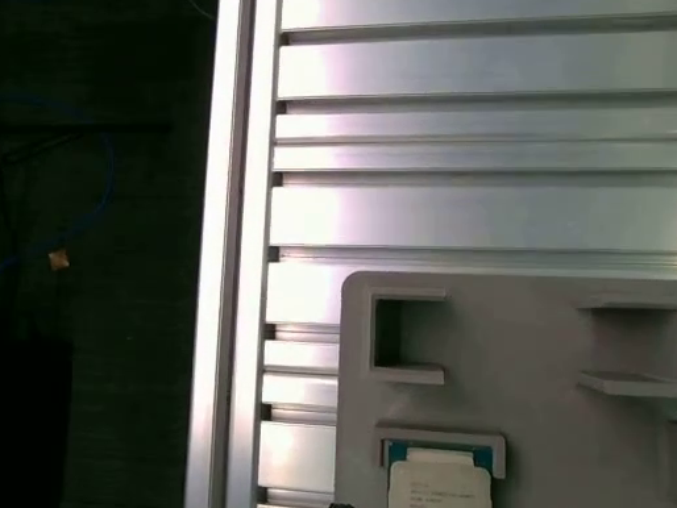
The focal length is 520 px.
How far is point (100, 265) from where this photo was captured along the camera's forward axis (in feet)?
3.81

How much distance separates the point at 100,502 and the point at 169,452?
0.633 ft

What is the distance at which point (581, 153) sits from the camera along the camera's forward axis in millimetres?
259

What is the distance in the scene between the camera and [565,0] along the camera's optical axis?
0.26 m

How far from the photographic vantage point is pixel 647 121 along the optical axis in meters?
0.26

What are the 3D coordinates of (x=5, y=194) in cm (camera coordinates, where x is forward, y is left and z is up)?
(117.0, 76.6, 13.8)

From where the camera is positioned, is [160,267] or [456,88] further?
[160,267]

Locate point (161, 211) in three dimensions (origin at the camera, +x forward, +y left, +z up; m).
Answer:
(1.162, 0.399, 0.097)

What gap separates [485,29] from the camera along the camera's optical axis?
0.858 ft

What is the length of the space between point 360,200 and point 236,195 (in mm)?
63

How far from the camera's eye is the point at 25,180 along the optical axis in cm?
117.1

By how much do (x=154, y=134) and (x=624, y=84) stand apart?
1.08m

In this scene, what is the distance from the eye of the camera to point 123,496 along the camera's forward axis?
3.764ft

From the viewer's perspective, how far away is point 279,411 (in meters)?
0.26

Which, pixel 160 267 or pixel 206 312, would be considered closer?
pixel 206 312

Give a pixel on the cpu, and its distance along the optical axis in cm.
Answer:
[439,503], 23.6 cm

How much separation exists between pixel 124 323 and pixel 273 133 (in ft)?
3.34

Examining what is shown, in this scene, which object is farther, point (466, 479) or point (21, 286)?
point (21, 286)
